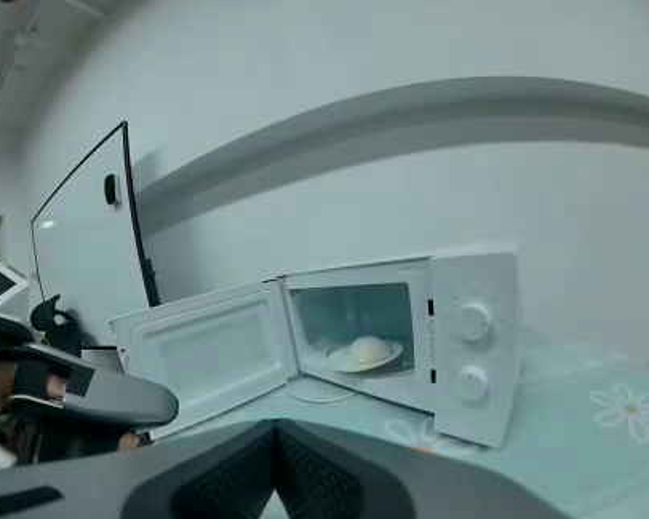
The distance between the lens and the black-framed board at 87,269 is 29.8 inches.
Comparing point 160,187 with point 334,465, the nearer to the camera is point 334,465.
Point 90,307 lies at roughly 30.1 inches from the camera.
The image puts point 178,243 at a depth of 38.4 inches.
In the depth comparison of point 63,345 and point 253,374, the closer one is point 253,374.
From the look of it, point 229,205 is 36.3 inches from the camera.
